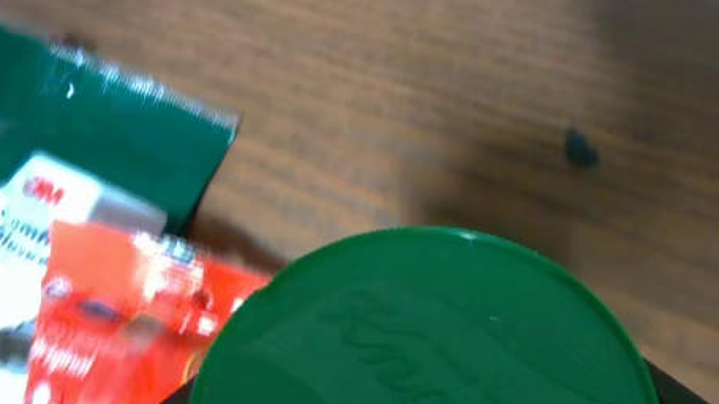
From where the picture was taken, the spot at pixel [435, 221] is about 19 cm away.
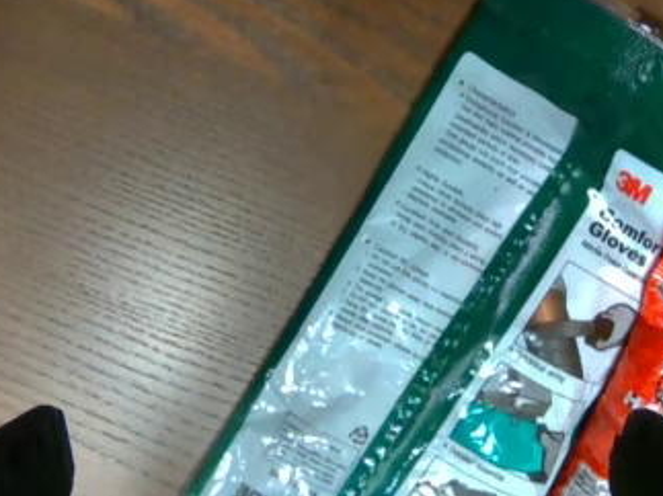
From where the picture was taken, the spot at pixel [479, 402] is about 27 cm away.
